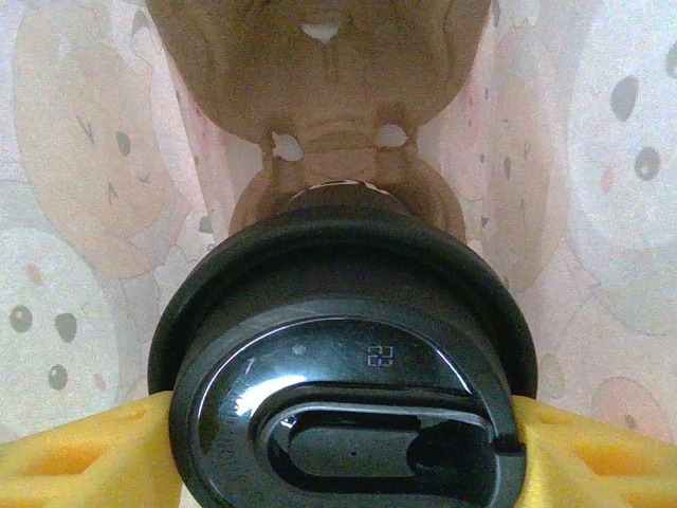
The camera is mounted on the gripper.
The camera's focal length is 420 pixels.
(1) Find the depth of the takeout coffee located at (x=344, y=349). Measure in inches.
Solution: ~2.9 in
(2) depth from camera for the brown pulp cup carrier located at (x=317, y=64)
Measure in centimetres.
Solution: ~12.6 cm
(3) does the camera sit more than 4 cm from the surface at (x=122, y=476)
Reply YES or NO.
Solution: YES
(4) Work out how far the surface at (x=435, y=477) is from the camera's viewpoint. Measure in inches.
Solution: ~3.1 in
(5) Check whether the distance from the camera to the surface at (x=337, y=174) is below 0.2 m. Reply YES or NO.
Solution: YES
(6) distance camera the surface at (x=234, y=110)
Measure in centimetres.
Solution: ~13.2 cm
